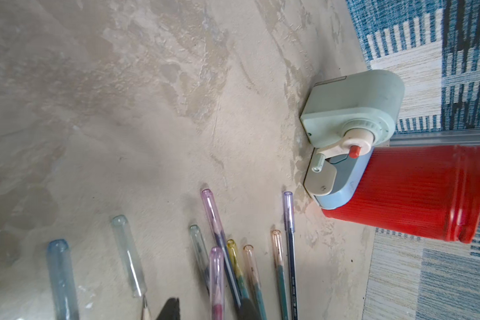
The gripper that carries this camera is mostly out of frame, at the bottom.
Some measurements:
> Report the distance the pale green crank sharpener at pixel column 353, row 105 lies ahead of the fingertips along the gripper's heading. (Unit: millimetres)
Roughly 168 millimetres.
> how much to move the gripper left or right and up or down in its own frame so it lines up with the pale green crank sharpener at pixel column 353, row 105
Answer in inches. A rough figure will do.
Right by 6 inches, up by 2 inches.
